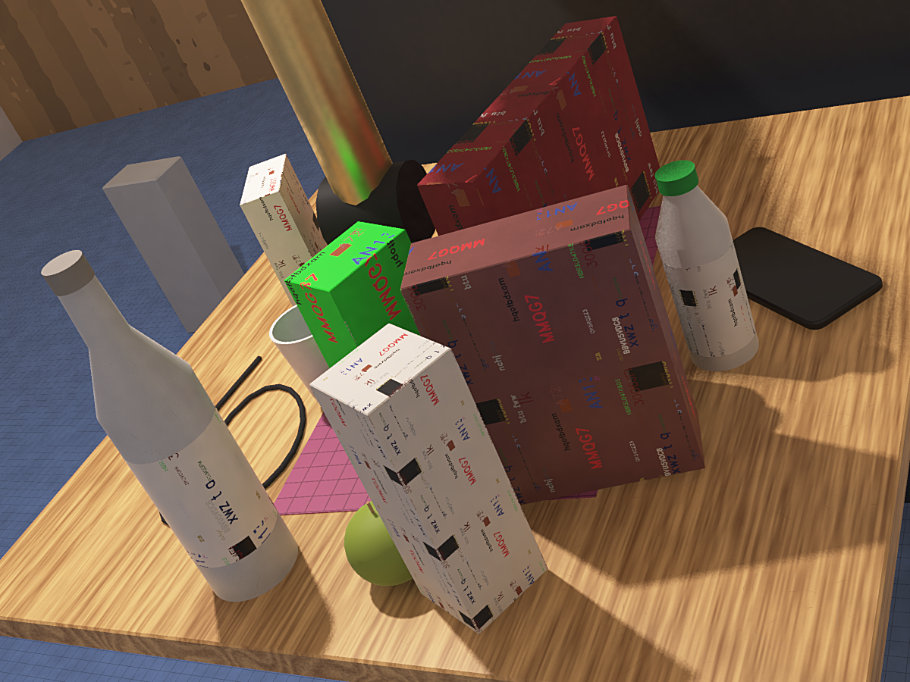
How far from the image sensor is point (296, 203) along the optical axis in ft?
3.68

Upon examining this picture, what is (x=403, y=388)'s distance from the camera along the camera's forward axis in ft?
2.23

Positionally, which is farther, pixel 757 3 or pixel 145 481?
pixel 757 3

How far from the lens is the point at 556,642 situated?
29.38 inches

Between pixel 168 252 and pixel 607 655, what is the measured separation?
2.18 m

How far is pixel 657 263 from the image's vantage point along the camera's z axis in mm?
1072

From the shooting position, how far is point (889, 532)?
2.377 feet

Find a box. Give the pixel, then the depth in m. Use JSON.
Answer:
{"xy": [561, 345], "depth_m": 0.773}

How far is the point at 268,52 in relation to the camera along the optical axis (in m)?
0.98

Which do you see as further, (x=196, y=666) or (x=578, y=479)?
(x=196, y=666)

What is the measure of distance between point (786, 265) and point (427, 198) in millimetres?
318

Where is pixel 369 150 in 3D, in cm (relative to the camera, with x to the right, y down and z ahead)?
(-7.8, -17.4, 103.1)

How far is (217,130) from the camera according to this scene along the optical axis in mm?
4127

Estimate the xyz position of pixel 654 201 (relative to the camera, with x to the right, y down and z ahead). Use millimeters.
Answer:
(205, -144, 1168)

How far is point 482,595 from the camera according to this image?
0.77m

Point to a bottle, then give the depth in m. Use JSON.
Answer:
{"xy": [703, 272], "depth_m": 0.859}

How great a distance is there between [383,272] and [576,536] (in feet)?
0.92

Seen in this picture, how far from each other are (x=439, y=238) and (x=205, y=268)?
1992 mm
